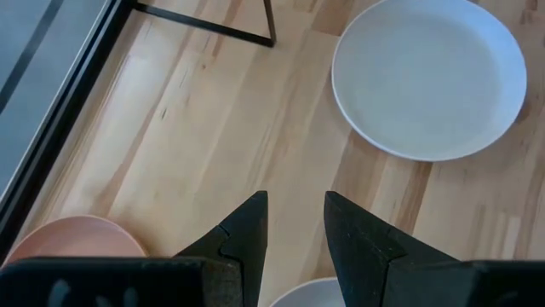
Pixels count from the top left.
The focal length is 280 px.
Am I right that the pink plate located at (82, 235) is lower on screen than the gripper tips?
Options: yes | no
yes

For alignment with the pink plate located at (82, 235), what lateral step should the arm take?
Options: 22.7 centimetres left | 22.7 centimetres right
22.7 centimetres left

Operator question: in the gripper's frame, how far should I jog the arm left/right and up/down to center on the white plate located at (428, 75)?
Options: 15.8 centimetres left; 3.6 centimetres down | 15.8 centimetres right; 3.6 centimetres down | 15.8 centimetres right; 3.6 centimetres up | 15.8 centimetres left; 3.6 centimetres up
15.8 centimetres right; 3.6 centimetres up

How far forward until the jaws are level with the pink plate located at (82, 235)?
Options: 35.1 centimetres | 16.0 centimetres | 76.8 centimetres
16.0 centimetres

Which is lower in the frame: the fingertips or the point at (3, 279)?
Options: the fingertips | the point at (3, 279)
the point at (3, 279)

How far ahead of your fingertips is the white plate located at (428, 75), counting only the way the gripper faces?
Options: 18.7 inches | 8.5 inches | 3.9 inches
8.5 inches

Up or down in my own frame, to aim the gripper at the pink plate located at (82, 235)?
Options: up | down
down

